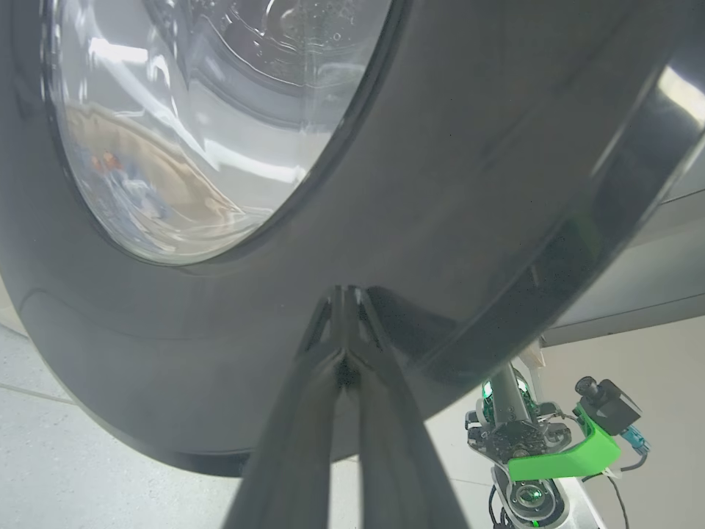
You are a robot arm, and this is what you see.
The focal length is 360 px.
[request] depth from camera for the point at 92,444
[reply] 50.6 cm
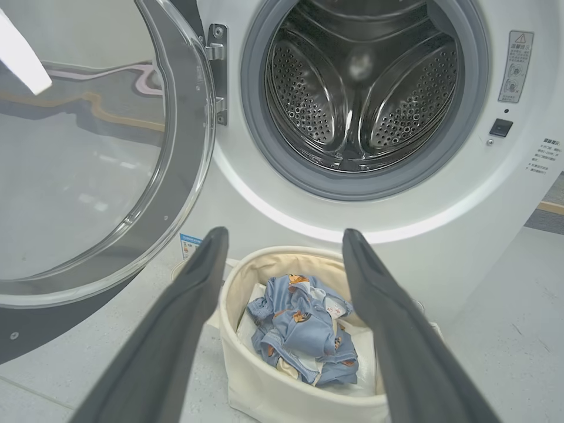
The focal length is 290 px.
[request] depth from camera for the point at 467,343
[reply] 63.9 cm
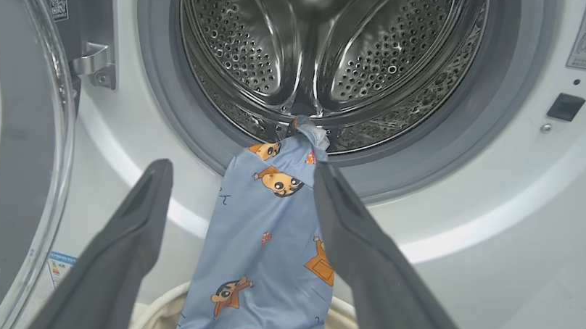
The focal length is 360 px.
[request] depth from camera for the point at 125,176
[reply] 37.0 cm
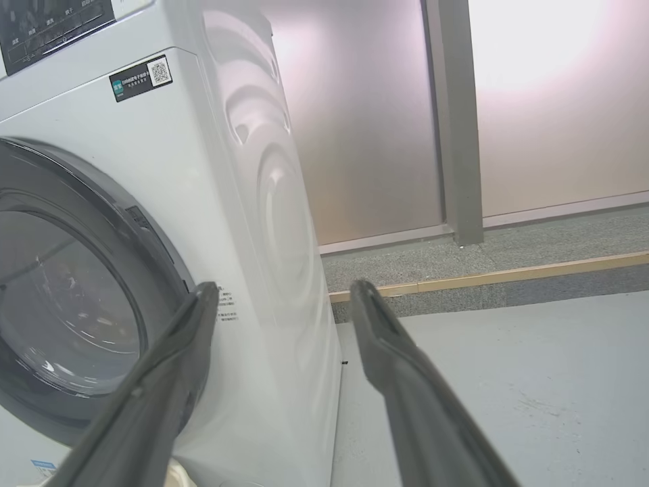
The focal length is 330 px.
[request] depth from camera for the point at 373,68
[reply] 114.5 cm
